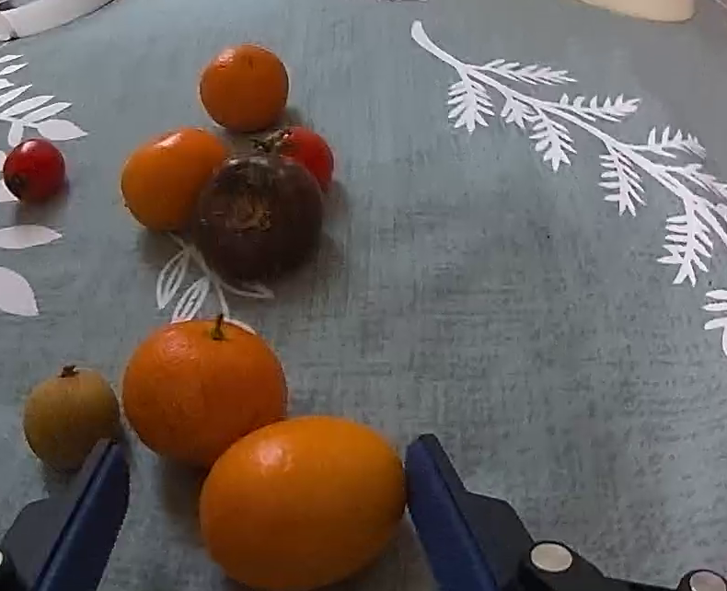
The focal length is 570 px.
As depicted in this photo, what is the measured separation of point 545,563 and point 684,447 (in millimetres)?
86

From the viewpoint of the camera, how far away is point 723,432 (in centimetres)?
13.6

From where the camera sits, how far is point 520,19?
1.019ft

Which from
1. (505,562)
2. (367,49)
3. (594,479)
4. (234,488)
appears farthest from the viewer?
(367,49)

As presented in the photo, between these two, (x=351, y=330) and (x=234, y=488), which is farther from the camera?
(x=351, y=330)

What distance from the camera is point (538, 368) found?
0.155m

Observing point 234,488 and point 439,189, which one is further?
point 439,189

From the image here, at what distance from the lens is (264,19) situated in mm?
326

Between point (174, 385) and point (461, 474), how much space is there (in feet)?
0.241

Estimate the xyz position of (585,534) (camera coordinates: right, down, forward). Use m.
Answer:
(0.056, 0.057, 0.122)

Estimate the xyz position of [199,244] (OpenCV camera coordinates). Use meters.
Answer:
(-0.054, -0.017, 0.180)

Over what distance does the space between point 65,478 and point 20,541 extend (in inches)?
2.86

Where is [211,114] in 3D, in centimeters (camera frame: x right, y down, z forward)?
(-6.6, -8.1, 23.7)

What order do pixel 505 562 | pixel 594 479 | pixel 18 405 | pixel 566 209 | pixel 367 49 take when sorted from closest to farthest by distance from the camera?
pixel 505 562 < pixel 594 479 < pixel 18 405 < pixel 566 209 < pixel 367 49

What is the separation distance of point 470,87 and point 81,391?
0.213m

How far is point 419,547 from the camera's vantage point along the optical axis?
12.3cm

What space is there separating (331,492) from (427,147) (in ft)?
0.521

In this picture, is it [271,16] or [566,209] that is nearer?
[566,209]

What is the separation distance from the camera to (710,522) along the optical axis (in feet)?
0.392

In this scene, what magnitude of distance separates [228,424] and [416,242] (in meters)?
0.095

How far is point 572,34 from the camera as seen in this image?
298 millimetres

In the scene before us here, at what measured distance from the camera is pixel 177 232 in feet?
0.664

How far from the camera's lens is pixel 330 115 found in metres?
0.247
